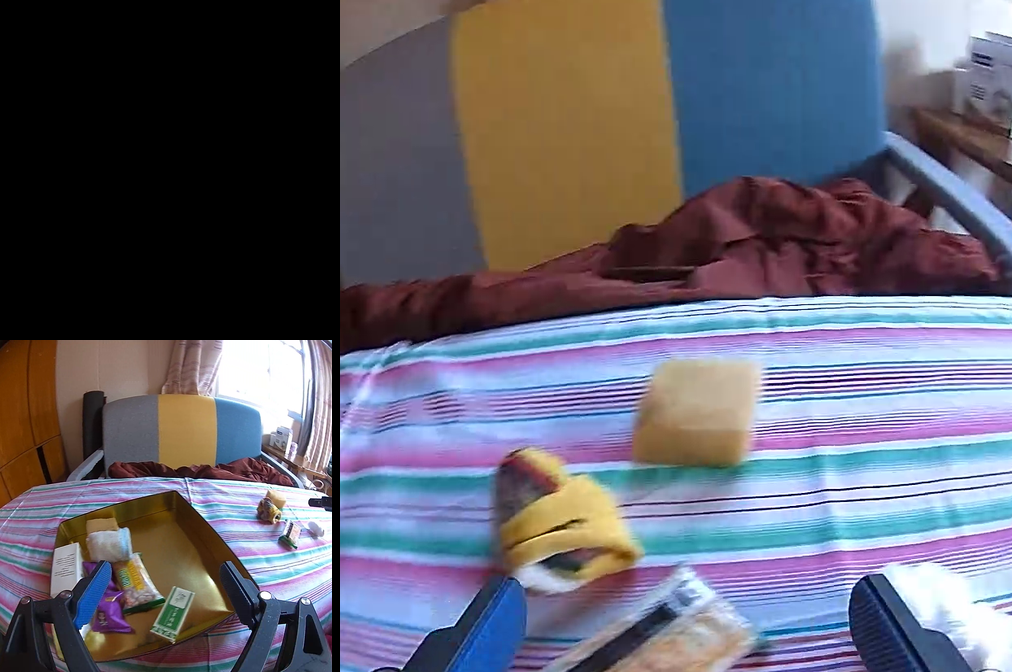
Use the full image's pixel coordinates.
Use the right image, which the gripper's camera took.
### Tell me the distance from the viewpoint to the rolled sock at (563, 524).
Approximately 20.6 centimeters.

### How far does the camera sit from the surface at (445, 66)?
Approximately 74.9 centimeters.

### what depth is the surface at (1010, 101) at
Approximately 80.0 centimeters.

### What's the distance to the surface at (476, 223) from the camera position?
Approximately 86.3 centimeters.

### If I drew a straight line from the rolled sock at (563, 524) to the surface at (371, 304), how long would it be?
Approximately 43.1 centimeters.

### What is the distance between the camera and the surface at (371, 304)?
Approximately 49.5 centimeters.

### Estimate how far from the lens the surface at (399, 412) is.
Approximately 33.6 centimeters.

